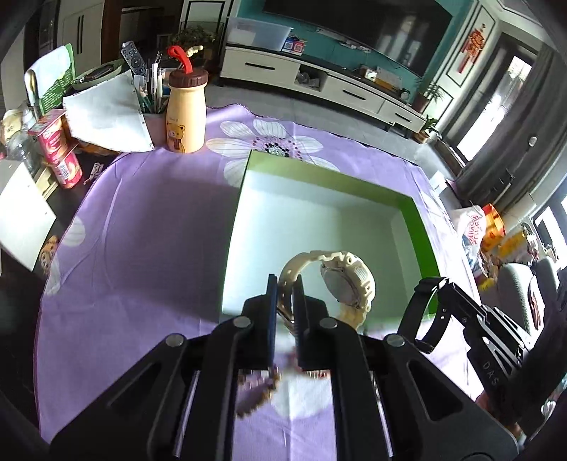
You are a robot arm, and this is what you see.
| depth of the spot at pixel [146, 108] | 0.275 metres. |
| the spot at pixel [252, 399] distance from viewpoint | 0.167 metres. |
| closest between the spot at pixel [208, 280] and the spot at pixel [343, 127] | The spot at pixel [208, 280]. |
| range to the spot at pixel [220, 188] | 0.312 metres. |
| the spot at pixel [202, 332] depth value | 0.195 metres. |
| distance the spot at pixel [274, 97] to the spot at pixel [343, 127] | 0.621 metres. |
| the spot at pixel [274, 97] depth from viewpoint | 1.578 metres. |
